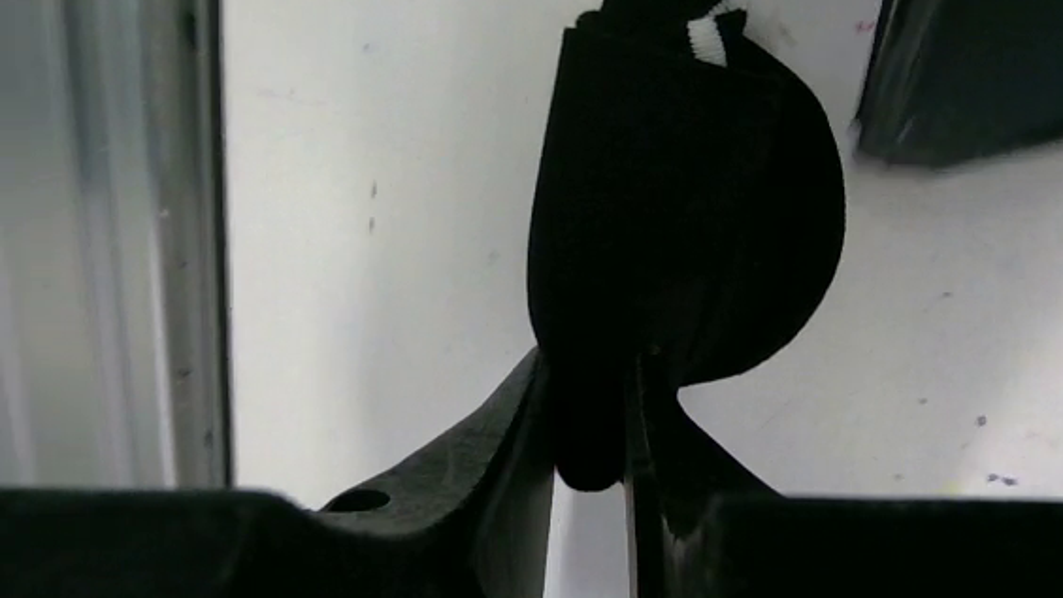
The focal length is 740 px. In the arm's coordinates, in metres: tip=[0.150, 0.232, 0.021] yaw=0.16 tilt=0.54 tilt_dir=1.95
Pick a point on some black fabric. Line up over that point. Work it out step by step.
Black fabric: pixel (688, 210)
Spot straight below the gripper: (592, 365)
Gap right in the picture ≈ 0.019 m
Gap up in the picture ≈ 0.034 m
Picture right, in the arm's axes = (cos(yaw), sin(yaw)) = (cos(0.16), sin(0.16)) = (0.987, 0.159)
Picture up, in the arm's axes = (-sin(yaw), cos(yaw)) = (-0.159, 0.987)
Move = gap right · picture right + gap up · picture up = 0.019 · (0.987, 0.159) + 0.034 · (-0.159, 0.987) = (0.013, 0.037) m
Goal = tip + move = (0.150, 0.232) + (0.013, 0.037) = (0.163, 0.269) m
Distance to move = √(0.013² + 0.037²) = 0.039 m
Lined up before the move (within 0.02 m)? 0.039 ≥ 0.02, so no
